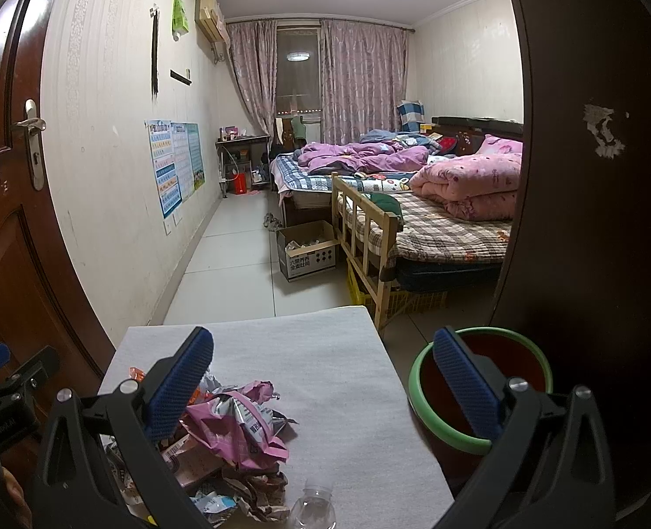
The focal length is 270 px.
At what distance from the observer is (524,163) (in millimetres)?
330

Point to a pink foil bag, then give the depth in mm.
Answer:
[238, 427], 228 mm

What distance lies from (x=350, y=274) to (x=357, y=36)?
3.480m

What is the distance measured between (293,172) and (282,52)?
2.396m

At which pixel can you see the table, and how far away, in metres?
(316, 350), 0.454 metres

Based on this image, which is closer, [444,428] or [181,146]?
[444,428]

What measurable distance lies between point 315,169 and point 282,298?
79.6 cm

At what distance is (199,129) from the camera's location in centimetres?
212.6

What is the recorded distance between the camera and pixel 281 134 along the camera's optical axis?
3213 mm

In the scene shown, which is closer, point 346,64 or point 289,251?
point 289,251

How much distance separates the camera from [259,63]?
267.1cm

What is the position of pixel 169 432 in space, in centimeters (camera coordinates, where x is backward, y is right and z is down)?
(-6.8, -5.3, 5.8)

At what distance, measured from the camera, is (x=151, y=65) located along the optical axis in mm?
967

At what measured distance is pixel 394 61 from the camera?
2966mm

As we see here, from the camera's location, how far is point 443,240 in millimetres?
888

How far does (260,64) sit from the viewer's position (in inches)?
104.89

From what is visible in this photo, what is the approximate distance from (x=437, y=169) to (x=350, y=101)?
2.703 m

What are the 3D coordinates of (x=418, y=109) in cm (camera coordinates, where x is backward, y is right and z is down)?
(-325.2, 134.3, -221.3)

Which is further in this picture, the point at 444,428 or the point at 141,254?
the point at 141,254

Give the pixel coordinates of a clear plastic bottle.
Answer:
[314, 509]
